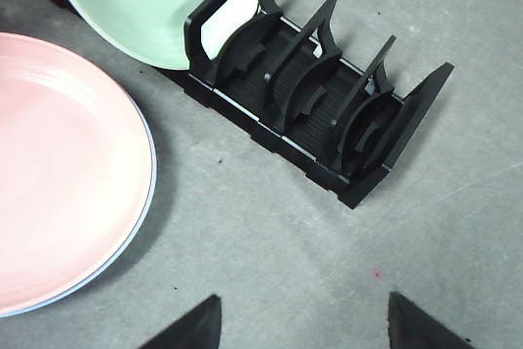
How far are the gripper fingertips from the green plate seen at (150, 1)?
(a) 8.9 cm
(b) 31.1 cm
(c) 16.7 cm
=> (b)
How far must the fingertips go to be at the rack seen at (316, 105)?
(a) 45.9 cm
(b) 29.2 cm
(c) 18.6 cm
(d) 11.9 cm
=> (b)
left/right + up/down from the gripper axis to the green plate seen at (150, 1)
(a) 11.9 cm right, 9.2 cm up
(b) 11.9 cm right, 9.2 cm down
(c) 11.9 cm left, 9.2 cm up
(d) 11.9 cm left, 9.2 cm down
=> (c)
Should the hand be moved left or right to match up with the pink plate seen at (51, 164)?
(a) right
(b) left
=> (b)
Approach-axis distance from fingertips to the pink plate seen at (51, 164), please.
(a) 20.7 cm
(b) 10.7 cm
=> (a)
